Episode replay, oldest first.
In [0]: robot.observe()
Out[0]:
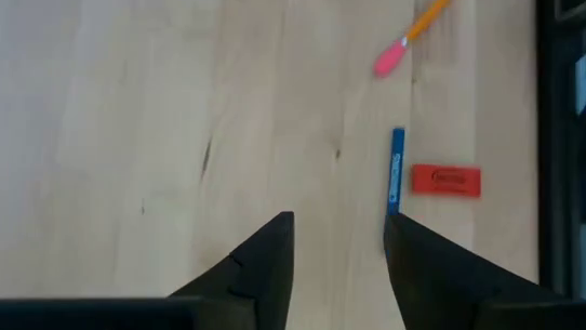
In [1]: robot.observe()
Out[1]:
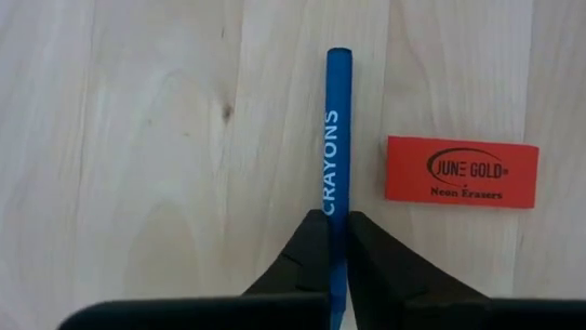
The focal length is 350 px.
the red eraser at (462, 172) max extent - 1.7 inches
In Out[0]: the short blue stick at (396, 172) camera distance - 9.3 inches
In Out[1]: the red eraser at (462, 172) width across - 0.7 inches
